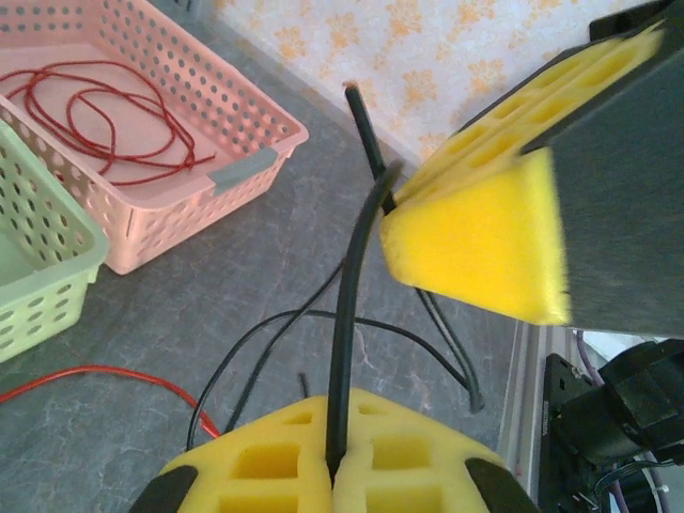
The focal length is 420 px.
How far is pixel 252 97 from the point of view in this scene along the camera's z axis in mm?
413

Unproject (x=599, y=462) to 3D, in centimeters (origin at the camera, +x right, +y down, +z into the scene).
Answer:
(23.9, 18.7, 37.9)

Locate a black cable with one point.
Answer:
(344, 321)

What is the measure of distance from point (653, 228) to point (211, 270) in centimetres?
32.2

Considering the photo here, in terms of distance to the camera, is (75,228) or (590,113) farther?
(75,228)

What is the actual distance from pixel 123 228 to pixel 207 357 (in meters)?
0.106

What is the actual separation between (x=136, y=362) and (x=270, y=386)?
9.4 cm

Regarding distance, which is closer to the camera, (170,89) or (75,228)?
(75,228)

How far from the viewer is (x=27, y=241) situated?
0.272 metres

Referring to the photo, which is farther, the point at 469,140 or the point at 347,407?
the point at 469,140

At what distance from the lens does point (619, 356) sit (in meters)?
0.354

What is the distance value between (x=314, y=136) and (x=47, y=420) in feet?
1.471

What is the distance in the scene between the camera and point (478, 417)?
15.10 inches

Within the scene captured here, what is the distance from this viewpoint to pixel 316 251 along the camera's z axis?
427 mm

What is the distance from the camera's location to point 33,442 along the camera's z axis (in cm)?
22.3

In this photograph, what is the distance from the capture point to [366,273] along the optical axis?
442 millimetres

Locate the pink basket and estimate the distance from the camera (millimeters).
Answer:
(246,171), 321 millimeters

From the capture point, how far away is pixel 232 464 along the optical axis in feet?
0.207

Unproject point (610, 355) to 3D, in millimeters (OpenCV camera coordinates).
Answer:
(357, 128, 543)
